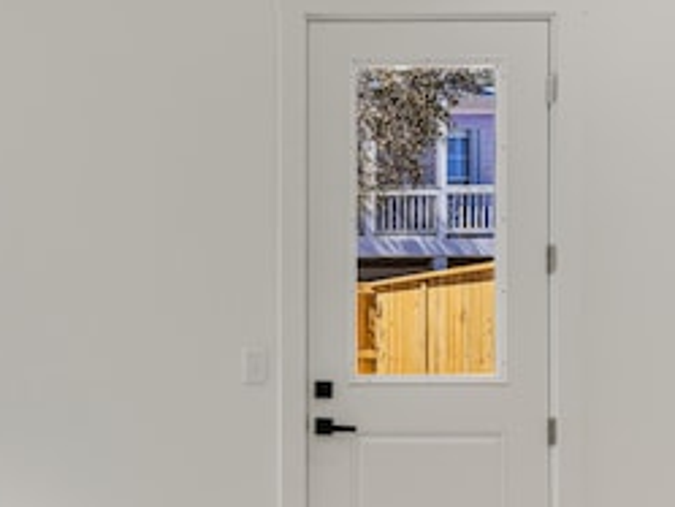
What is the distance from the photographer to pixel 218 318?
11.8 feet

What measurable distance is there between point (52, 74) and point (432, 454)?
72.5 inches

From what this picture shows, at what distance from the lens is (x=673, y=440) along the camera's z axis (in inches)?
150

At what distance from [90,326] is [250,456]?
706 mm

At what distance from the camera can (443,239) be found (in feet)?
12.3

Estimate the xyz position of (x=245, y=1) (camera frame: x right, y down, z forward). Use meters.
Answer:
(-0.32, -0.86, 3.67)

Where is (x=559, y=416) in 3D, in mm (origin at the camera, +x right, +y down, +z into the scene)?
(740, 560, 3740)

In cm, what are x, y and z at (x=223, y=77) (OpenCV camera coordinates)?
(-40, -60, 363)

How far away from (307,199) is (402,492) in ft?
3.47

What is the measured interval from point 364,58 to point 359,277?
0.75m

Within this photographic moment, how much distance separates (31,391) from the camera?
3.46m

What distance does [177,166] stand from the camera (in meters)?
3.59

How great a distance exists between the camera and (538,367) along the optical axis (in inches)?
148

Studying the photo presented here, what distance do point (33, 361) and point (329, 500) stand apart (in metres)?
1.12

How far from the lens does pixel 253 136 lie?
3.64 m

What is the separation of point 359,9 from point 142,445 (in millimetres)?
1661

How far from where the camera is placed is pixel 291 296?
11.8 feet

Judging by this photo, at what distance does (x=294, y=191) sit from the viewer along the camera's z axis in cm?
363
